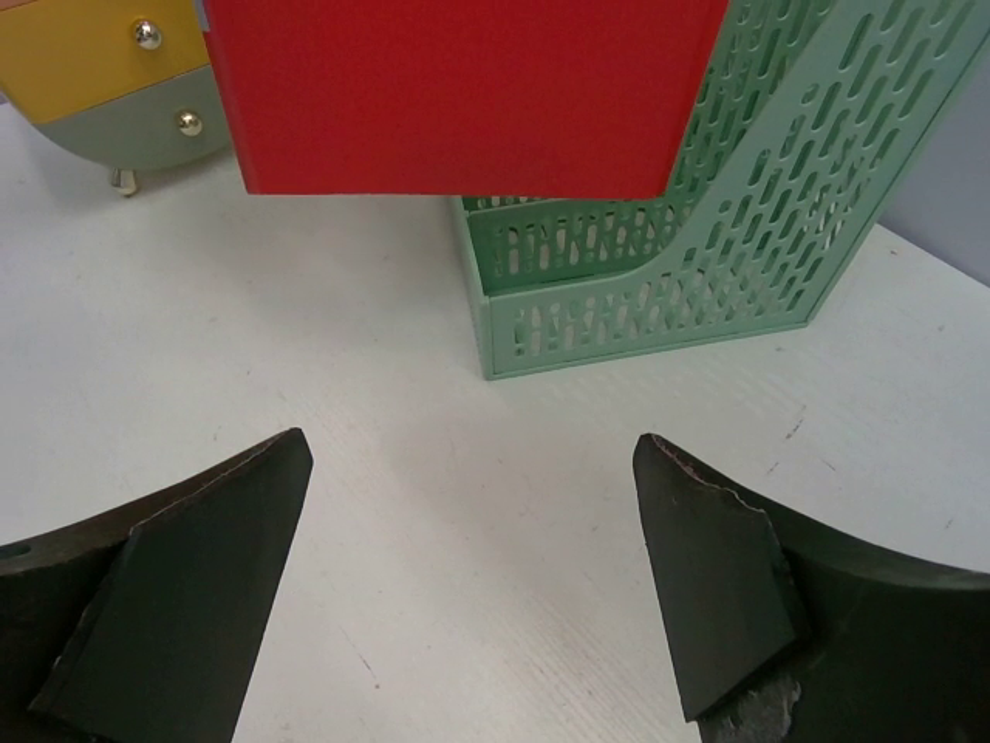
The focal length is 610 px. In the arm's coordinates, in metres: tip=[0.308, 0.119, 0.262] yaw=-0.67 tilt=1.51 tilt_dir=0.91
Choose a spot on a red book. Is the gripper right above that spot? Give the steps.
Red book: pixel (464, 95)
Spot straight below the gripper: (489, 656)
Gap right in the picture ≈ -0.011 m
Gap up in the picture ≈ 0.203 m
Picture right, in the arm's axes = (cos(yaw), sin(yaw)) = (cos(-0.67), sin(-0.67)) = (0.784, -0.621)
Picture up, in the arm's axes = (-sin(yaw), cos(yaw)) = (0.621, 0.784)
Move = gap right × picture right + gap up × picture up = -0.011 × (0.784, -0.621) + 0.203 × (0.621, 0.784) = (0.117, 0.166) m
New position = tip + move = (0.308, 0.119) + (0.117, 0.166) = (0.425, 0.285) m
Distance to move = √(0.117² + 0.166²) = 0.203 m
Lined up (within 0.02 m)? 0.203 ≥ 0.02, so no
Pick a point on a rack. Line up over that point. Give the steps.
Rack: pixel (726, 232)
Spot straight below the gripper: (489, 656)
Gap right in the picture ≈ 0.142 m
Gap up in the picture ≈ 0.212 m
Picture right, in the arm's axes = (cos(yaw), sin(yaw)) = (cos(-0.67), sin(-0.67)) = (0.784, -0.621)
Picture up, in the arm's axes = (-sin(yaw), cos(yaw)) = (0.621, 0.784)
Move = gap right × picture right + gap up × picture up = 0.142 × (0.784, -0.621) + 0.212 × (0.621, 0.784) = (0.243, 0.078) m
New position = tip + move = (0.308, 0.119) + (0.243, 0.078) = (0.551, 0.197) m
Distance to move = √(0.243² + 0.078²) = 0.255 m
Already lined up (within 0.02 m)? 0.255 ≥ 0.02, so no
